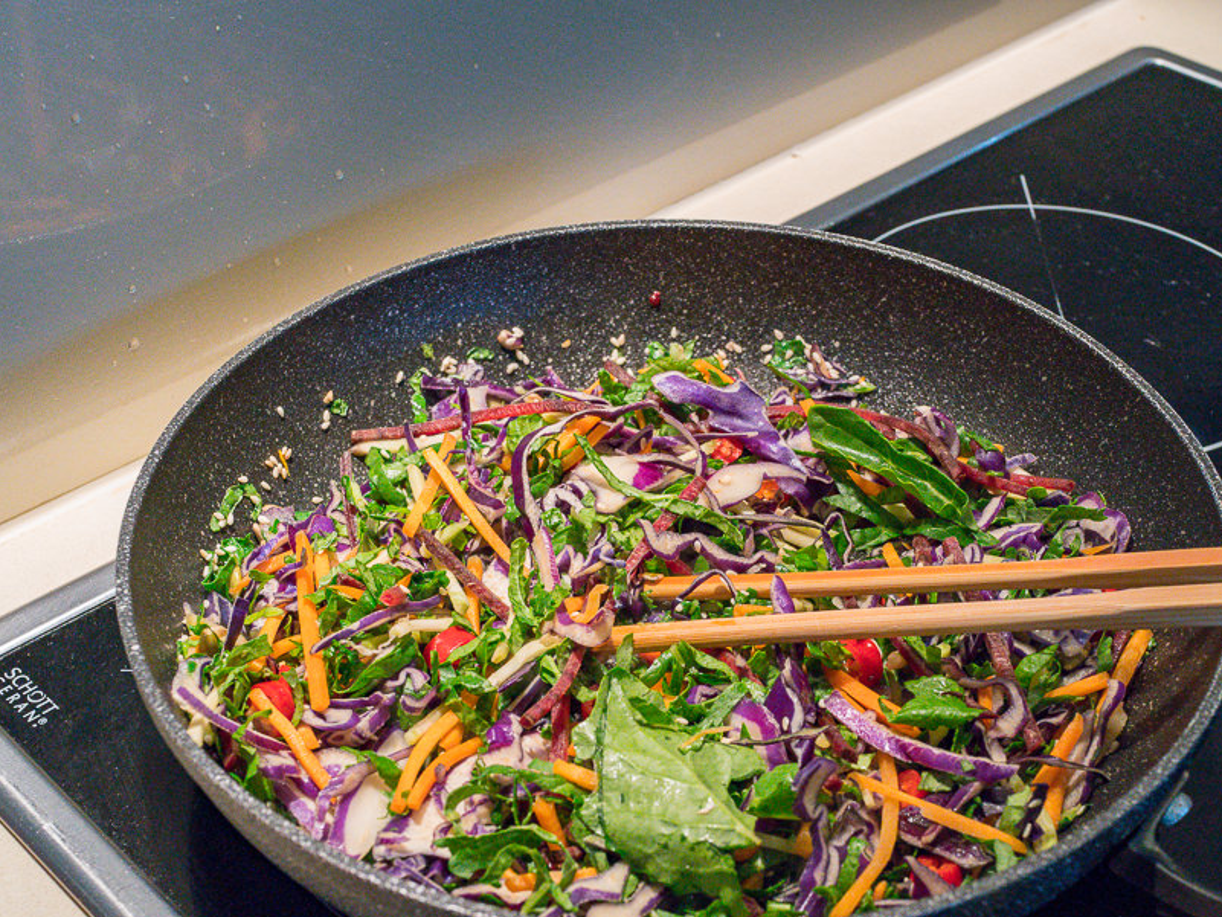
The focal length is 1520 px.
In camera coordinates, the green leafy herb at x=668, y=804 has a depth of 35.3 cm.
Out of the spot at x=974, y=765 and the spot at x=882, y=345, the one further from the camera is the spot at x=882, y=345.
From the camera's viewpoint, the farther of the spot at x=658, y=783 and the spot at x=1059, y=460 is the spot at x=1059, y=460.
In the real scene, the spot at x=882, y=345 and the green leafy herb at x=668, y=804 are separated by 20.4 cm, point to point.
